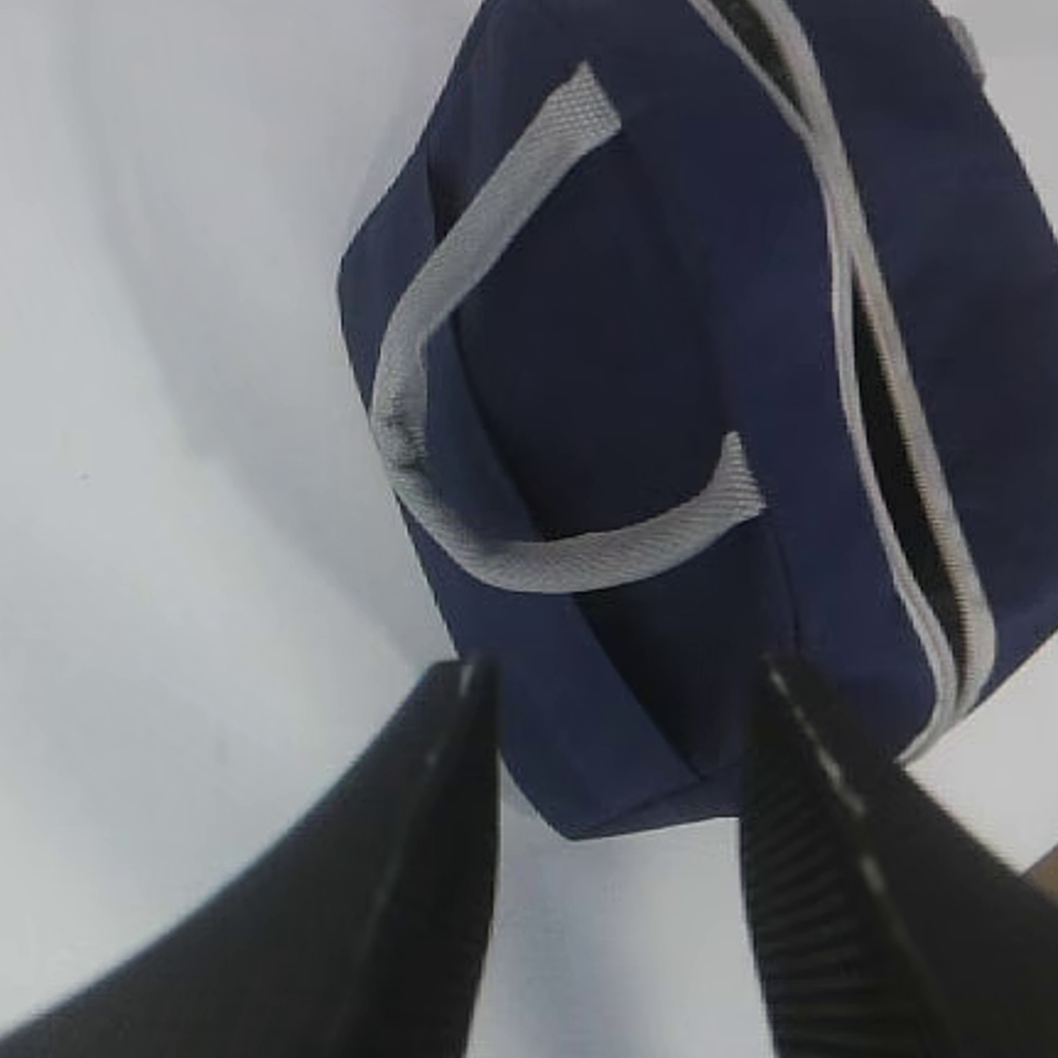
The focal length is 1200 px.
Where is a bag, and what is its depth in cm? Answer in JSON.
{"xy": [725, 339], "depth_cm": 28.5}
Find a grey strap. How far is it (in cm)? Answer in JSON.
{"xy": [578, 119], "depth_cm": 29.6}
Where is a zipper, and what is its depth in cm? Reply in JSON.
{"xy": [936, 580], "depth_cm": 30.7}
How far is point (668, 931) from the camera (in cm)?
45.5
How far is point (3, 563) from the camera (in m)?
0.43
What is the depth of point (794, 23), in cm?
32.4
